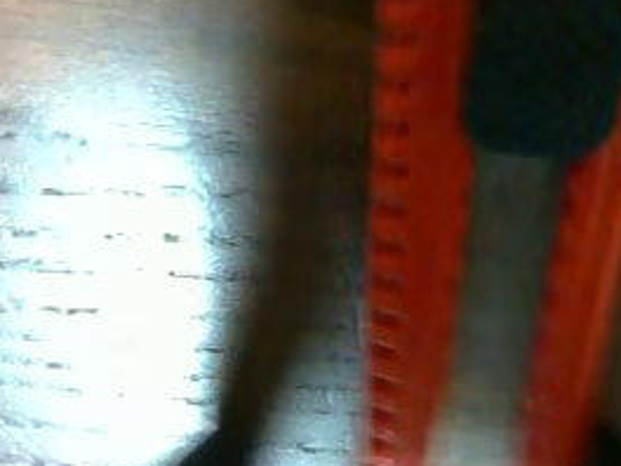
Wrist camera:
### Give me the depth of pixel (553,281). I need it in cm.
8.4 centimeters.

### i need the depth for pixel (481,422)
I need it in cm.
9.4 centimeters.

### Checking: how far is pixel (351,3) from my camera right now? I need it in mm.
74 millimeters.

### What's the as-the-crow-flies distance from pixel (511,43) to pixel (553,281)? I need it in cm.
2.9 centimeters.

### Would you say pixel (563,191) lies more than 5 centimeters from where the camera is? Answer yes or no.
Yes.

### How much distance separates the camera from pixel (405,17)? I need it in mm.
72 millimeters.

